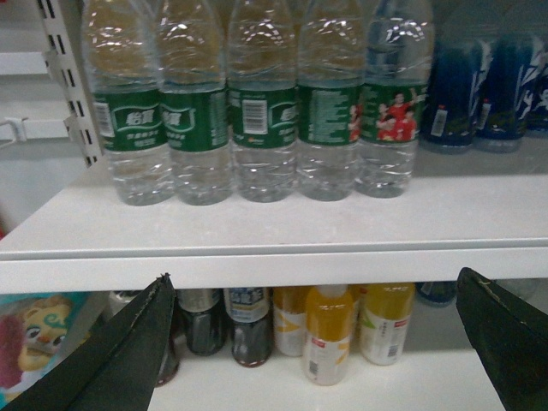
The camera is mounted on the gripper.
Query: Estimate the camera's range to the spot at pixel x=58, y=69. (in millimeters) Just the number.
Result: 538
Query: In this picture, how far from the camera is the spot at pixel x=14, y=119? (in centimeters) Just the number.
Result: 54.4
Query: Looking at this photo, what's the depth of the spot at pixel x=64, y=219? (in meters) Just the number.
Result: 0.340
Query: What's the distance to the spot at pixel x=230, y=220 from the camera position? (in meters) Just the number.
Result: 0.335
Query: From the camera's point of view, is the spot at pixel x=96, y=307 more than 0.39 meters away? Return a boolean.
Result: true
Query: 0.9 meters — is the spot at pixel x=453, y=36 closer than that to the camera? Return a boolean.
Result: true
